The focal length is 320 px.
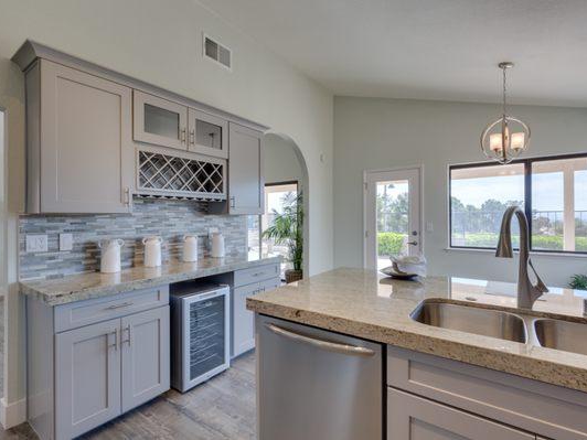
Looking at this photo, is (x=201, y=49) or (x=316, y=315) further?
(x=201, y=49)

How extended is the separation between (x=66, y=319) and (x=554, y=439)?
83.0 inches

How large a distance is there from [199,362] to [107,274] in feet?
3.13

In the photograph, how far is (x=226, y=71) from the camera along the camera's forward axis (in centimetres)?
341

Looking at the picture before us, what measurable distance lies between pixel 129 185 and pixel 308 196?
9.26 ft

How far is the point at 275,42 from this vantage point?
3698 millimetres

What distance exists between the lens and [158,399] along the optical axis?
2.27 metres

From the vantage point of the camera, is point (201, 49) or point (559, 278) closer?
point (201, 49)

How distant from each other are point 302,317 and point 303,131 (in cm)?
380

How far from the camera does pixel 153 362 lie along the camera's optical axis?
2167 millimetres

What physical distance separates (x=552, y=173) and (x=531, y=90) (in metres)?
1.15

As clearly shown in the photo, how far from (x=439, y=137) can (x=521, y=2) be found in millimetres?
2555

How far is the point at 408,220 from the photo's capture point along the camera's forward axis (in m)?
4.93

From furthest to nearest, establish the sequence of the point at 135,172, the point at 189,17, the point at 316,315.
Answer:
the point at 189,17
the point at 135,172
the point at 316,315

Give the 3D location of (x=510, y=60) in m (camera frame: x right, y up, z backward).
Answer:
(2.01, 1.48, -3.01)

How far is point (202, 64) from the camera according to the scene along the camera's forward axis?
3.16 meters

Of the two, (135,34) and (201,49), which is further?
(201,49)

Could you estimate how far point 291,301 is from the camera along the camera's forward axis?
133cm

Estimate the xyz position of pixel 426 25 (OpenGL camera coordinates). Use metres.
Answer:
(1.10, 1.61, -2.68)

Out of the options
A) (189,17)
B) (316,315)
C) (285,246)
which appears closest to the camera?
(316,315)

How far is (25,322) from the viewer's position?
2.02m

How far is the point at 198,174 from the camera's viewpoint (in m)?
2.90

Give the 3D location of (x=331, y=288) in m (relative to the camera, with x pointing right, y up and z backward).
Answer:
(0.18, -0.33, -1.57)
